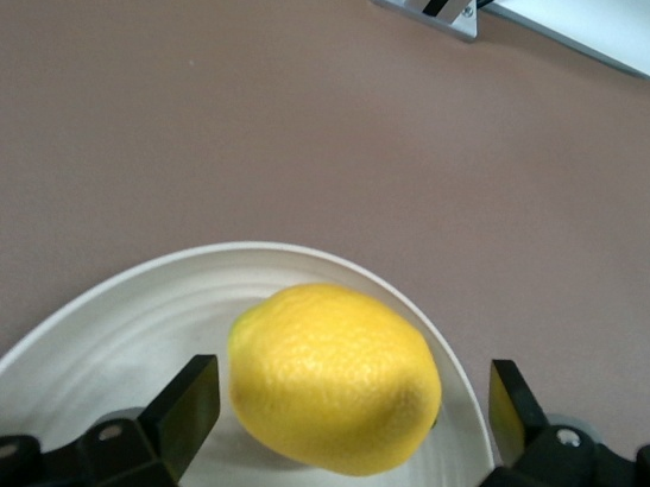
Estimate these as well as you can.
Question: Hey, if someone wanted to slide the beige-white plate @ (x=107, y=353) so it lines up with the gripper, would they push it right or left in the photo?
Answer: Right

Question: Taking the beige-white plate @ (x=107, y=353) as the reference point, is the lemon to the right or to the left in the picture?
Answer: Right

